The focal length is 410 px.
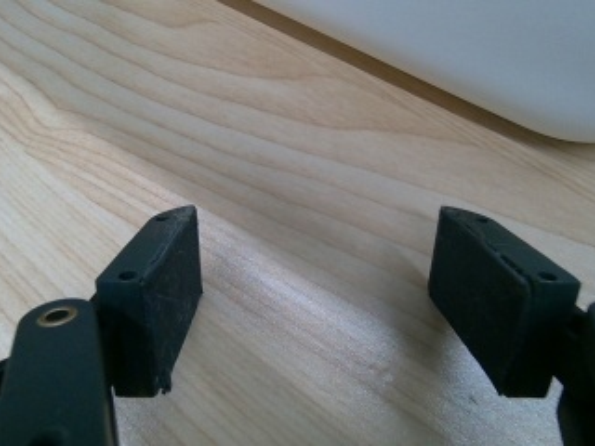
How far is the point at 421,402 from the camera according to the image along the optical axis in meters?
0.094

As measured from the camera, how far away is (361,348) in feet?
0.325

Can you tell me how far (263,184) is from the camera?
121 mm

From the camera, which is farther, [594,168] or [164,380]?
[594,168]

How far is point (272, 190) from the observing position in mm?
120

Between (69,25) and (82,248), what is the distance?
0.101 m

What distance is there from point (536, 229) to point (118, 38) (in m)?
0.159

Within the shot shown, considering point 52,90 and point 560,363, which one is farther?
point 52,90

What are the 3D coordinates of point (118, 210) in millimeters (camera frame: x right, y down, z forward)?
(-52, -4, 115)

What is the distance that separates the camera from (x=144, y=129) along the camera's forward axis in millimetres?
130

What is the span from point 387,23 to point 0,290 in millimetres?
133

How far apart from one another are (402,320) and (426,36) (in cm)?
8.1

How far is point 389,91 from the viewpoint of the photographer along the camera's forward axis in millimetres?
141

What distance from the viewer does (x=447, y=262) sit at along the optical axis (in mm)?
88

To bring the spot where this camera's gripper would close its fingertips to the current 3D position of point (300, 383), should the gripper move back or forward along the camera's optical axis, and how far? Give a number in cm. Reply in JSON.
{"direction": "back", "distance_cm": 1.8}

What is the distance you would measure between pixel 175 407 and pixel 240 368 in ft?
0.055

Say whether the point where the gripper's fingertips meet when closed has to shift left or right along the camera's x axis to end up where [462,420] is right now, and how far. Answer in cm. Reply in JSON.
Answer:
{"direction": "right", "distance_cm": 3.2}

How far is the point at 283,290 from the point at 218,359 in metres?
0.023

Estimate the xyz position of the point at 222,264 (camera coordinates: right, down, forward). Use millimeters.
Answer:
(-20, 11, 109)

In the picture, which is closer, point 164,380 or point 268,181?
point 164,380

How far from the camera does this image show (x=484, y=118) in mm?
137

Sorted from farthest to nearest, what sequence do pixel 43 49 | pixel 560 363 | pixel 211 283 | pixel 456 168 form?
1. pixel 43 49
2. pixel 456 168
3. pixel 211 283
4. pixel 560 363

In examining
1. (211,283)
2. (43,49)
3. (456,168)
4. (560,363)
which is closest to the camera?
(560,363)

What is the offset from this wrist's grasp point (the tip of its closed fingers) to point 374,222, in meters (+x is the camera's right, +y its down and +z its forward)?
(0.017, -0.007, 0.004)

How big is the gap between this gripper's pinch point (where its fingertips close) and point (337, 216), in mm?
11

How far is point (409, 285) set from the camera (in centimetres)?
10.7

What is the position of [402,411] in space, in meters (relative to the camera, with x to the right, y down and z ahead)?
(0.024, 0.043, 0.092)
